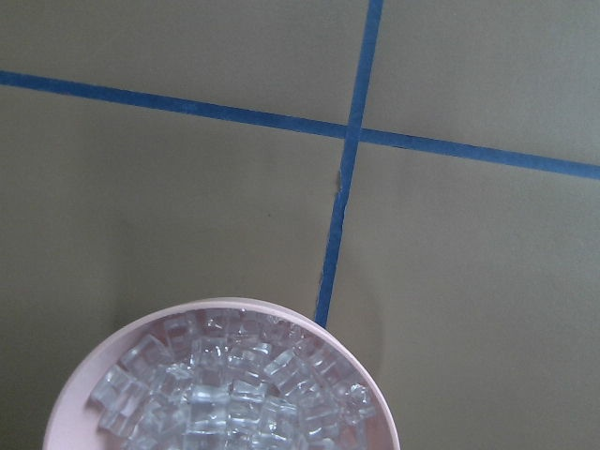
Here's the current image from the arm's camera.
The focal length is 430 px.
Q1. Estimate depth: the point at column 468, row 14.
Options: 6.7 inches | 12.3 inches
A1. 12.3 inches

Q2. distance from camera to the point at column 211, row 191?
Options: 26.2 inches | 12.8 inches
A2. 12.8 inches

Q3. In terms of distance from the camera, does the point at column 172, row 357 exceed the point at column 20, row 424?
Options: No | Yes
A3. No

